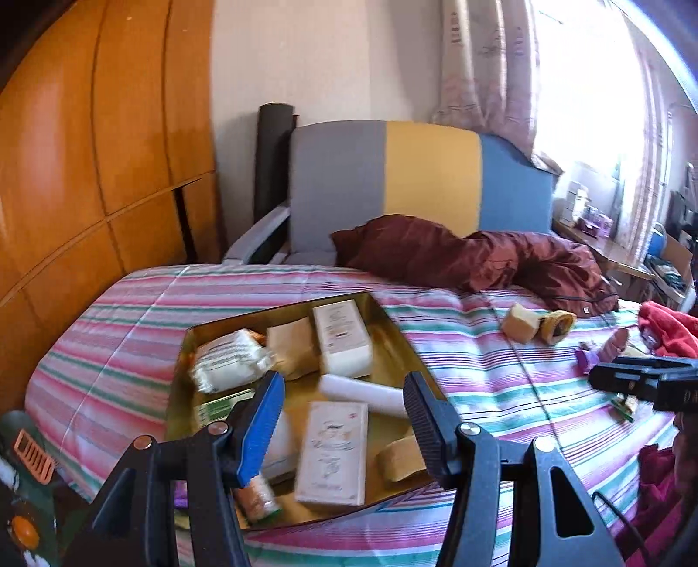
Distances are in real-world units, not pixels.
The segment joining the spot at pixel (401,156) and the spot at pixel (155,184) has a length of 96.0 cm.
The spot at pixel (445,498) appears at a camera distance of 19.1 cm.
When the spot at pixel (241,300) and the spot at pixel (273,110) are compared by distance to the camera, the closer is the spot at pixel (241,300).
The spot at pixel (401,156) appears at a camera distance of 87.4 cm.
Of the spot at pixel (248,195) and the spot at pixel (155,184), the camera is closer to the spot at pixel (155,184).
